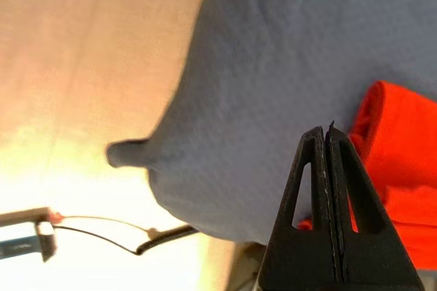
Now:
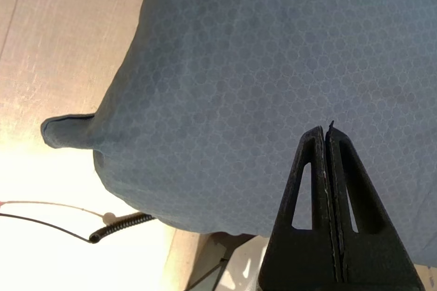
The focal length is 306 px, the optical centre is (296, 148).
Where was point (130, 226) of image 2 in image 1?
[170, 240]
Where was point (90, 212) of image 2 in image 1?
[137, 227]
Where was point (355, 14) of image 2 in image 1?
[364, 49]
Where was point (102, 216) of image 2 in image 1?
[147, 231]
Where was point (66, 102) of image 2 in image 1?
[119, 127]
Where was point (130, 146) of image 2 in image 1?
[178, 165]
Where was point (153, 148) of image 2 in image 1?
[196, 166]
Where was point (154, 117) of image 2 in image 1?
[197, 141]
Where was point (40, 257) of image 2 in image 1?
[93, 267]
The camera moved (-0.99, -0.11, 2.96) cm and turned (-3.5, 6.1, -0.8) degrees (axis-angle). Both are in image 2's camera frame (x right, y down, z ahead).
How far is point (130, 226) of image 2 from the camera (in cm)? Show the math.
Same point in image 1: (170, 240)
Lens distortion: small
With the camera's turn undone = (170, 240) rotated by (3.5, -6.1, 0.8) degrees = (131, 222)
Parallax in y = 222 − 226 = -4 px, too small to triangulate
Estimated depth ≈ 69.4 cm
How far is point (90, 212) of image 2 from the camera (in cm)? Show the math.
Same point in image 1: (137, 227)
Lens distortion: small
With the camera's turn undone = (137, 227) rotated by (3.5, -6.1, 0.8) degrees = (95, 209)
Parallax in x = 95 − 90 = 5 px, too small to triangulate
Estimated depth ≈ 67.6 cm
